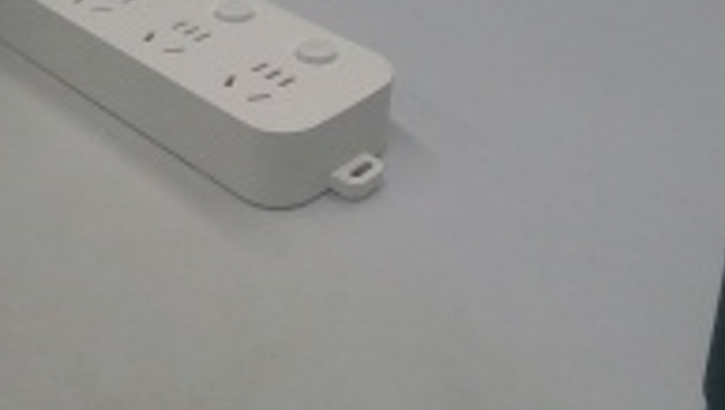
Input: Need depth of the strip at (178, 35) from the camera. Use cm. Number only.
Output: 29.3
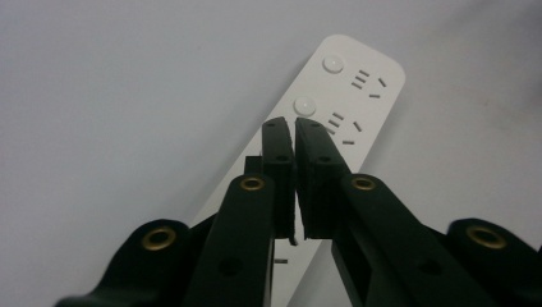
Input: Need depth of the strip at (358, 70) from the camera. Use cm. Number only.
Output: 20.3
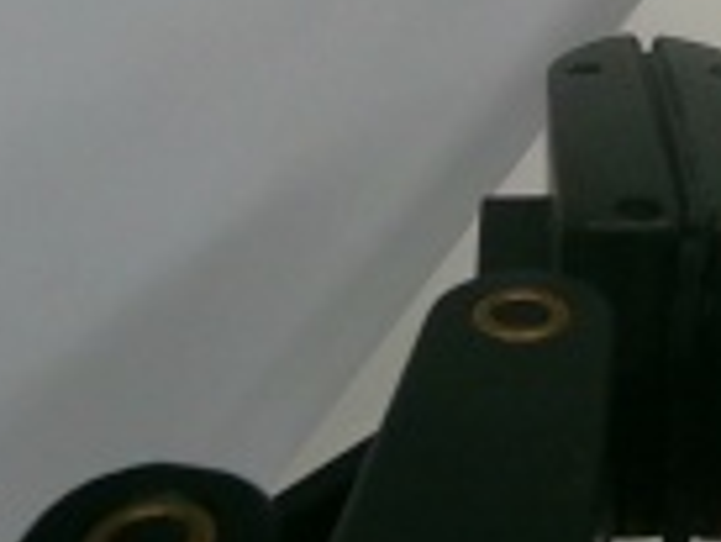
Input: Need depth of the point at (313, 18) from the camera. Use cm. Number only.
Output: 19.7
